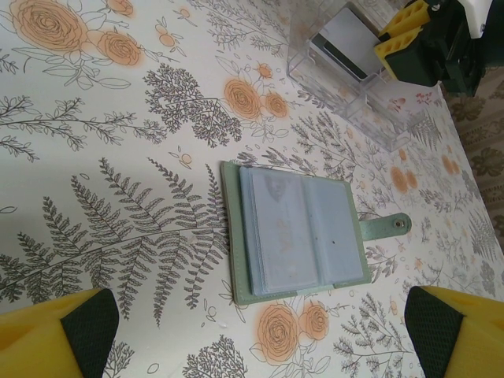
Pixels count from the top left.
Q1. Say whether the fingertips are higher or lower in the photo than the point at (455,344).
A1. higher

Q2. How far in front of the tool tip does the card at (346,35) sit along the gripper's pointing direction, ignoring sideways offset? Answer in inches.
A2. 11.7

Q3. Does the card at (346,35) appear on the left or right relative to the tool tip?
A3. right

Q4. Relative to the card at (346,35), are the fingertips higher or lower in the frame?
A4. lower

